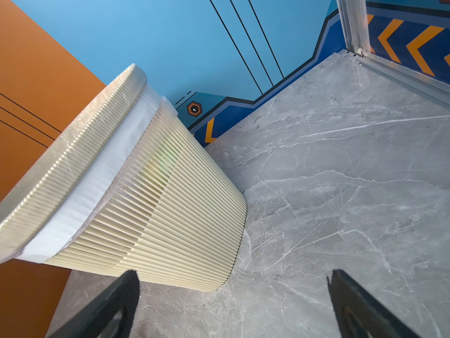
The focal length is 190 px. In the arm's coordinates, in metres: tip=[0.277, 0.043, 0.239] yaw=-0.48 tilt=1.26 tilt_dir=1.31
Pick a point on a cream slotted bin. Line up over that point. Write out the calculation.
Cream slotted bin: at (150, 214)
Going straight down, the gripper lands at: (337, 323)
Offset right in the picture ≈ -0.134 m
Offset up in the picture ≈ 0.090 m
Picture right, in the arm's axes = (cos(yaw), sin(yaw)) = (cos(-0.48), sin(-0.48)) = (0.887, -0.462)
Picture up, in the arm's axes = (-sin(yaw), cos(yaw)) = (0.462, 0.887)
Move = offset right · picture right + offset up · picture up = -0.134 · (0.887, -0.462) + 0.090 · (0.462, 0.887) = (-0.077, 0.142) m
New position = tip + move = (0.277, 0.043) + (-0.077, 0.142) = (0.200, 0.185) m
Distance to move = √((-0.077)² + 0.142²) = 0.162 m
Already lined up (within 0.02 m)? 0.162 ≥ 0.02, so no
